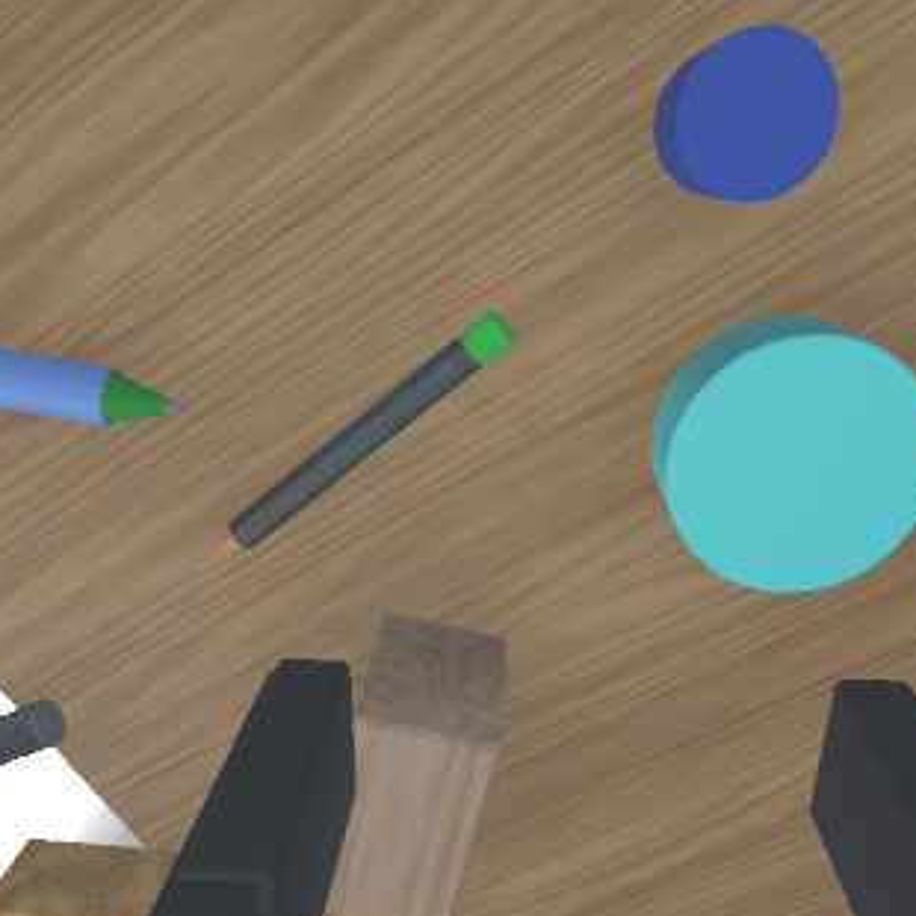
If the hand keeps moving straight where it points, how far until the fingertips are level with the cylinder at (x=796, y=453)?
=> 7.5 centimeters
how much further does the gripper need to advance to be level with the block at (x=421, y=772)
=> 4.8 centimeters
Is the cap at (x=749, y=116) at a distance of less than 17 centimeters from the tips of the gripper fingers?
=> Yes
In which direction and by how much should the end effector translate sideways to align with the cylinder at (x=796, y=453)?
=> Right: 4.5 centimeters
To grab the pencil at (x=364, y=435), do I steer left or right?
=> Left
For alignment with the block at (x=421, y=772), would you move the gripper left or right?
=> Left
